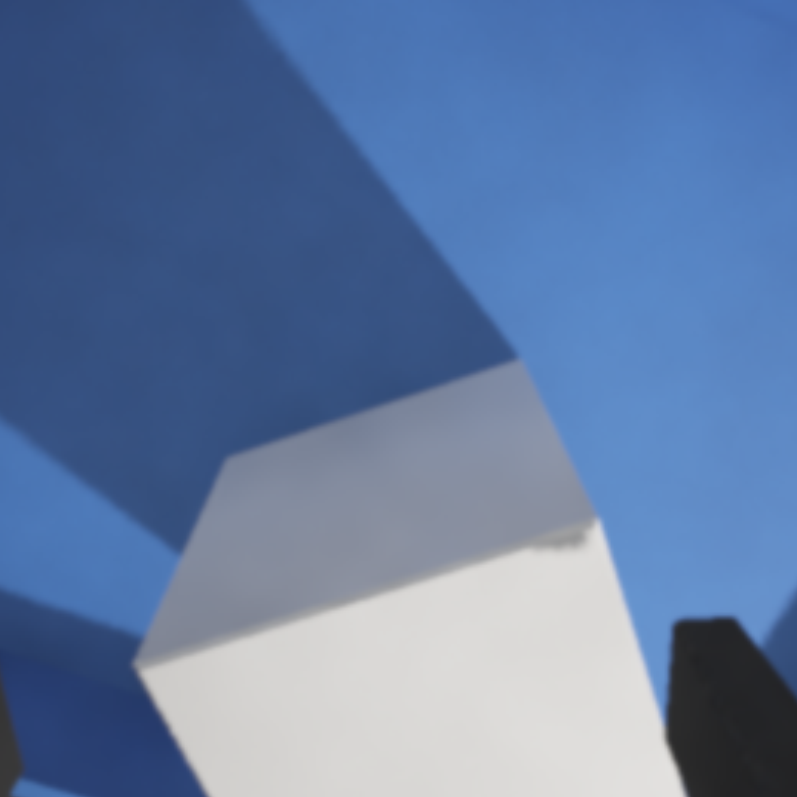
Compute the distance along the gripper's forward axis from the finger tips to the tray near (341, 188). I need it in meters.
0.077 meters
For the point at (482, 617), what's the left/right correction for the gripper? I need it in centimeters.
right by 1.8 centimeters
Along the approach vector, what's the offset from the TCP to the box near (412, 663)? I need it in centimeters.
1.2 centimeters
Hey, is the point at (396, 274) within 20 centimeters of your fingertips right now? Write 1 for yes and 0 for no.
1
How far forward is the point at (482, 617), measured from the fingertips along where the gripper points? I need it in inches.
0.5 inches
